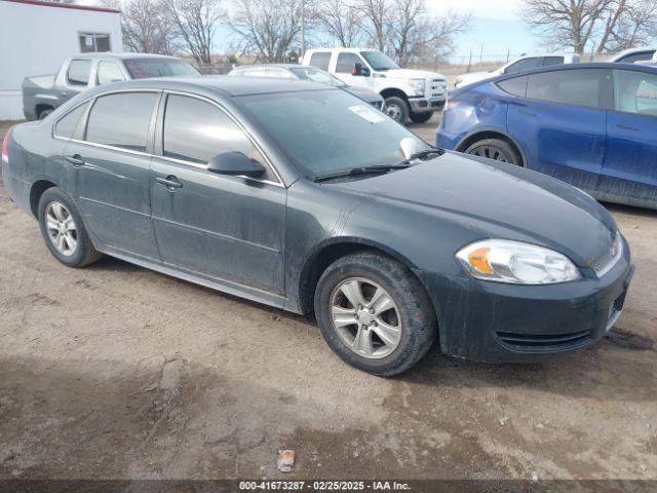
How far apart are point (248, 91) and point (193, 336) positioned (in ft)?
5.56

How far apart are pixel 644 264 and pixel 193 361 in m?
3.76

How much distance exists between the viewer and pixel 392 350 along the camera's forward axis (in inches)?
123

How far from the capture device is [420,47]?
42.8 m

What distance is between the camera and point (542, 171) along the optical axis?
6145mm

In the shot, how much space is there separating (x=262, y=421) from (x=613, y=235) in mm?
2271

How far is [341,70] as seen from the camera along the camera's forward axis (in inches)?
569

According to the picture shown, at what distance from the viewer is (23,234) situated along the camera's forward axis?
5.85 meters

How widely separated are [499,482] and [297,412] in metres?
1.05

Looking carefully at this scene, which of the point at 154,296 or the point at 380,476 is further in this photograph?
the point at 154,296

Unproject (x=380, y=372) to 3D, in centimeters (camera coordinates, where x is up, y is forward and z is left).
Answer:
(-71, 318, -29)

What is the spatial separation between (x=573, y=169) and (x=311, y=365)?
402cm

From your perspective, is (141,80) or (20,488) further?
(141,80)

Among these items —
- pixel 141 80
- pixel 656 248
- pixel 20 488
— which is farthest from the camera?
pixel 656 248

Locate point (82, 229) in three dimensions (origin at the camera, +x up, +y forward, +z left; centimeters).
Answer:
(14, 459, 200)

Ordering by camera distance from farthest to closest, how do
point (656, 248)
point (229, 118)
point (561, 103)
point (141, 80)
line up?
point (561, 103) > point (656, 248) > point (141, 80) > point (229, 118)

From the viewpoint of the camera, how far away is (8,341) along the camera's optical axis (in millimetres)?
3717

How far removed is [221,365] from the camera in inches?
133

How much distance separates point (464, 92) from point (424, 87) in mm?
6941

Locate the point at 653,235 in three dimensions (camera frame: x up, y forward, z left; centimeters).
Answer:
(10, 542, -312)

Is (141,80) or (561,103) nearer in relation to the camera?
(141,80)

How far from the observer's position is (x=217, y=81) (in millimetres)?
4117

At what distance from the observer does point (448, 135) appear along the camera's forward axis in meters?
6.82
